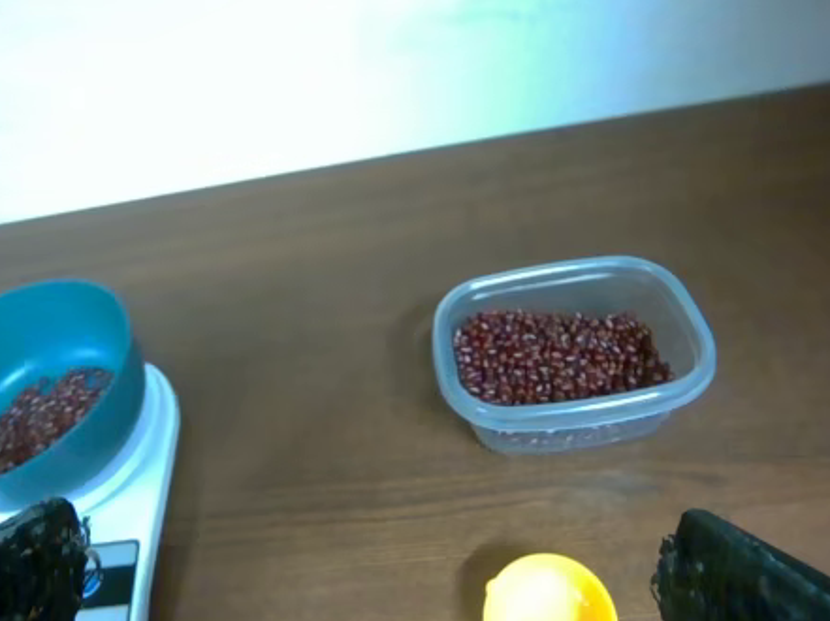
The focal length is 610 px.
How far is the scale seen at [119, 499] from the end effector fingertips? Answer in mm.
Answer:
~366 mm
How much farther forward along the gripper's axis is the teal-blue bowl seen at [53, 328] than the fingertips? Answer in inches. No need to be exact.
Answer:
~13 in
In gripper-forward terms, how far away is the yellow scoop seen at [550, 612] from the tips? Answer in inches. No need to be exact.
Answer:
~6 in
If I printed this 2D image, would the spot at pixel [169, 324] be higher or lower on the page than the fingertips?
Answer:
higher
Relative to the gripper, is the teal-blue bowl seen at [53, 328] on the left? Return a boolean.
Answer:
true
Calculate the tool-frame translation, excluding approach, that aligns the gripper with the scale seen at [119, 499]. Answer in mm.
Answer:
left 175 mm; down 211 mm
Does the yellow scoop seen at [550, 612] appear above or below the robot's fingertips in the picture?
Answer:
below
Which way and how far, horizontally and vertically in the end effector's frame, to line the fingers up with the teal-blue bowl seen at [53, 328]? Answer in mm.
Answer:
left 250 mm; down 132 mm
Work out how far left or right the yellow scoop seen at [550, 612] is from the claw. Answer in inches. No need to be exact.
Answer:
right 3 in
